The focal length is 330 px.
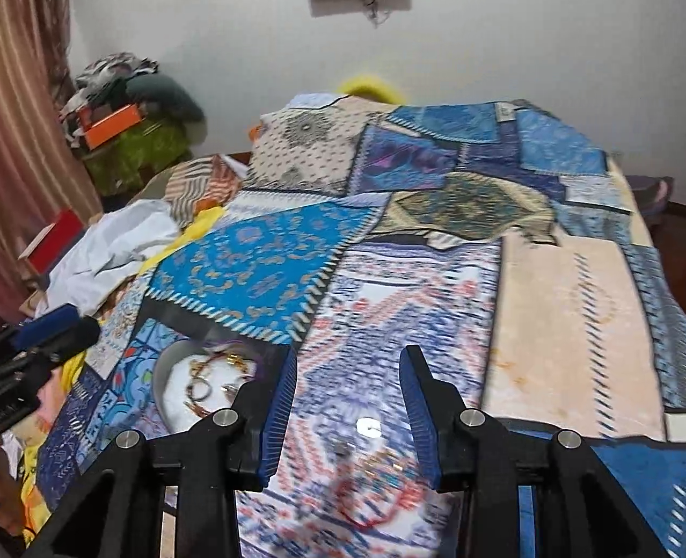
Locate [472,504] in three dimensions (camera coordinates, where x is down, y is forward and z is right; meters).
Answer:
(0.044, 0.051, 0.025)

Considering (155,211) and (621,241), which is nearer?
(621,241)

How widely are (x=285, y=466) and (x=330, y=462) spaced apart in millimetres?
29

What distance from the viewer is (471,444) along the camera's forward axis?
0.07 m

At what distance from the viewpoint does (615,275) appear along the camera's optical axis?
267 mm

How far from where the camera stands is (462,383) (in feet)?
0.67

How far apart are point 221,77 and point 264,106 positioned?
11.03 inches

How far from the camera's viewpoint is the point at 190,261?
36.8 cm

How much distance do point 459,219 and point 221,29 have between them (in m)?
1.51

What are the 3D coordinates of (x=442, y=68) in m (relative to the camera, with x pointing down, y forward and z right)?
(-0.879, 1.143, 0.418)

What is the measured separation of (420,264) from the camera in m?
0.32

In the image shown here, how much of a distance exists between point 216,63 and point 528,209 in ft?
5.16

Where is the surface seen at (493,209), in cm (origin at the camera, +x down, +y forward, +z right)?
(-9.5, 41.7, 20.7)

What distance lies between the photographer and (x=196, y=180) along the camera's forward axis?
0.99m

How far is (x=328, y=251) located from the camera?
0.37 m

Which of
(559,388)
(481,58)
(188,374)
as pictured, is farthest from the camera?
(481,58)

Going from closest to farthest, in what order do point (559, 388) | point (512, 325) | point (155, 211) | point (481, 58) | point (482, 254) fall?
point (559, 388) < point (512, 325) < point (482, 254) < point (155, 211) < point (481, 58)

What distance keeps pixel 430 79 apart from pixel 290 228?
1.18 m

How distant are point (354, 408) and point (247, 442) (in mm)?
140

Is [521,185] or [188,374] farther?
[521,185]

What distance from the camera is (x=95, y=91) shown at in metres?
1.07

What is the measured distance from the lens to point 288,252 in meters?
0.38

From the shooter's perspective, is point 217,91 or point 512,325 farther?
point 217,91
